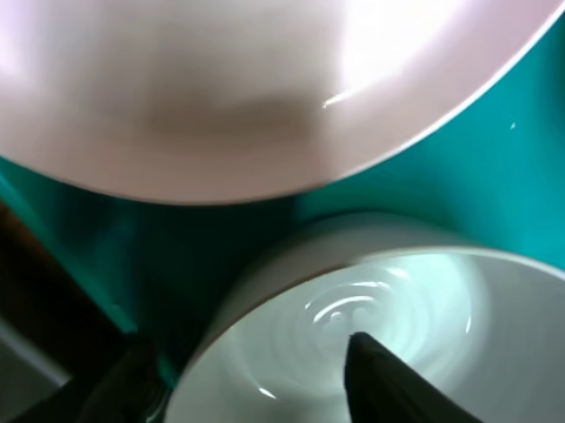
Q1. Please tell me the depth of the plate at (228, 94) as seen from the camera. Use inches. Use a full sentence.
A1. The camera sees the plate at (228, 94) at a depth of 4 inches.

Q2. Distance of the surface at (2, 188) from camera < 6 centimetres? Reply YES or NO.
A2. NO

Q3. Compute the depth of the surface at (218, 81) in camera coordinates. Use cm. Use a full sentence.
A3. In camera coordinates, the surface at (218, 81) has a depth of 10 centimetres.

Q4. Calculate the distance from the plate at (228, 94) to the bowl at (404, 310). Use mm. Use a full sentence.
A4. The direct distance between the plate at (228, 94) and the bowl at (404, 310) works out to 94 millimetres.

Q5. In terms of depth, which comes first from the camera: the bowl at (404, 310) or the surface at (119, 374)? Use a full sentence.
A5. The nearer to the camera, of the bowl at (404, 310) and the surface at (119, 374), is the surface at (119, 374).

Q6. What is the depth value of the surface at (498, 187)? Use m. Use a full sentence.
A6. Measured from the camera, the surface at (498, 187) is 0.12 metres away.

